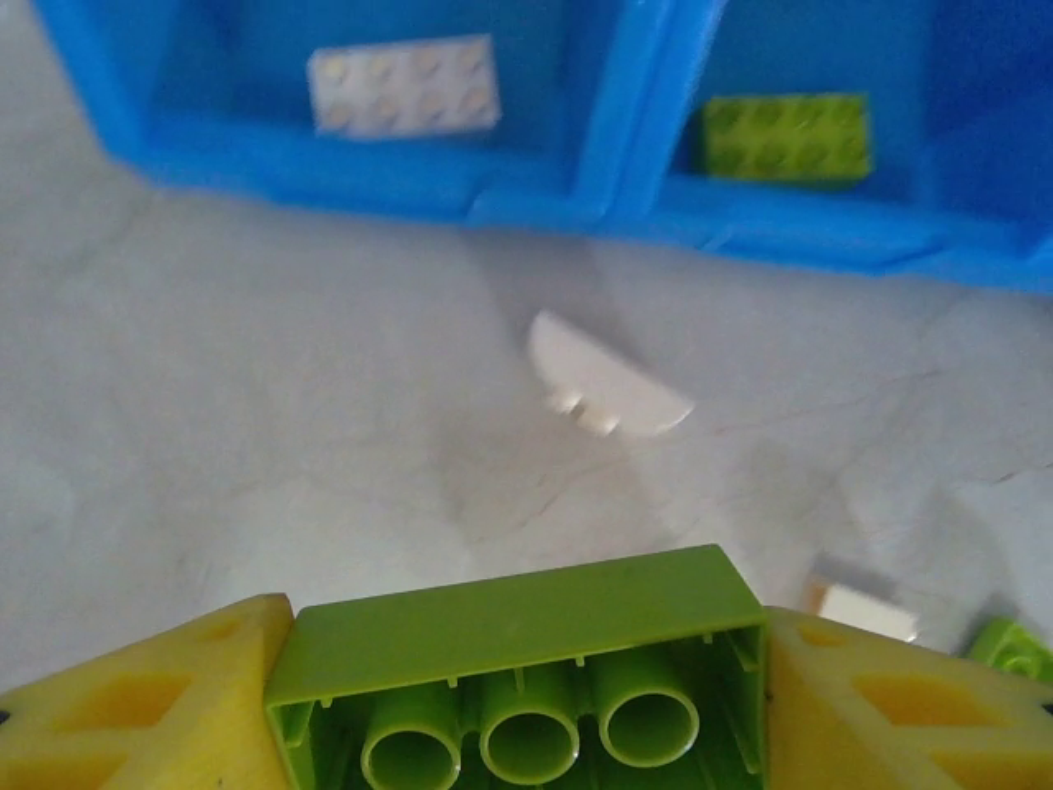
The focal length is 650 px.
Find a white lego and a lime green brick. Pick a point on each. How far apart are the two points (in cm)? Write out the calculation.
White lego: at (407, 89), depth ≈ 22.8 cm
Lime green brick: at (795, 139), depth ≈ 24.0 cm
Offset across the image ≈ 14.4 cm
Depth offset = 24.0 - 22.8 = 1.2 cm
Straight-line distance = sqrt(offset across the image^2 + depth offset^2) = sqrt(14.4^2 + 1.2^2) = 14.4 cm
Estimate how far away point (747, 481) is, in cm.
26.1
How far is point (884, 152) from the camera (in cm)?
26.2
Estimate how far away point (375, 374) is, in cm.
24.9
